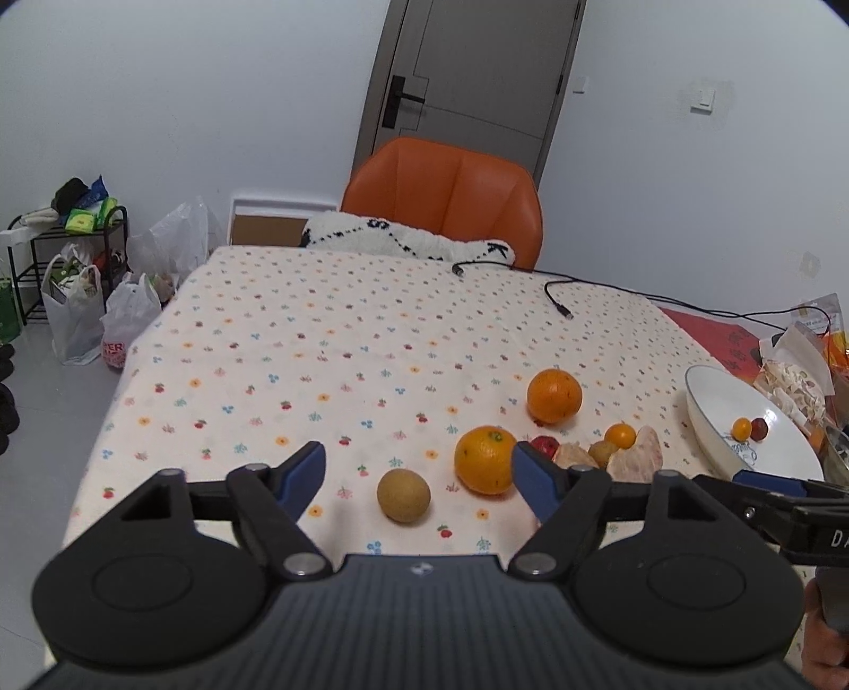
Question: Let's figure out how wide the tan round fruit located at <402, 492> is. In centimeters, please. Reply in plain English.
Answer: To grasp the tan round fruit located at <402, 492>, the gripper must open about 2.7 centimeters.

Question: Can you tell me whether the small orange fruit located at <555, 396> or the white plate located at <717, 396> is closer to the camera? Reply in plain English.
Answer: Of the small orange fruit located at <555, 396> and the white plate located at <717, 396>, the shallower in depth is the small orange fruit.

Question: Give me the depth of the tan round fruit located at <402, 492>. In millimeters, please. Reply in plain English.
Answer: The z-distance from the camera to the tan round fruit located at <402, 492> is 182 millimeters.

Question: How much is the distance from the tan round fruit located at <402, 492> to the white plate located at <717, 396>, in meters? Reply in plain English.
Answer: Measured in 3D, the distance from the tan round fruit located at <402, 492> to the white plate located at <717, 396> is 0.385 meters.

